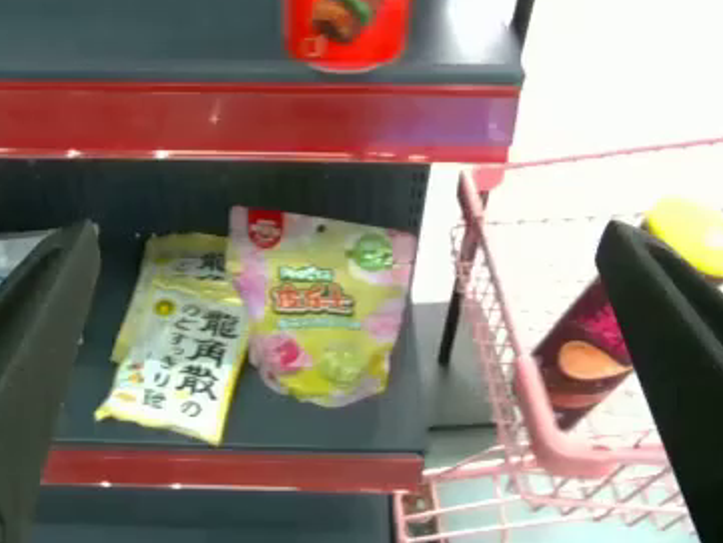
Has the spot at pixel (659, 365) got more than 1.9 in of space between it and the camera? Write 1 for yes and 0 for no.
Answer: 1
Tell me how far into the scene the spot at pixel (331, 369) sits, measured from the camera. Tell me briefly.
Answer: Close to 25.6 in.
Which one is closer up, the spot at pixel (109, 463) or the spot at pixel (383, 507)? Answer in a sentence.
Answer: The spot at pixel (109, 463) is closer.
Which one's nearer, the spot at pixel (227, 339) or the spot at pixel (31, 35)? Answer in a sentence.
Answer: Pretty sure it's the spot at pixel (31, 35).
Give me the range from the camera to the spot at pixel (371, 505). Tell me briefly.
Answer: Maybe 39.7 in.
What's the spatial distance between the spot at pixel (109, 463) and the spot at pixel (383, 507)? Answer in a sentence.
Answer: My estimate is 19.4 in.
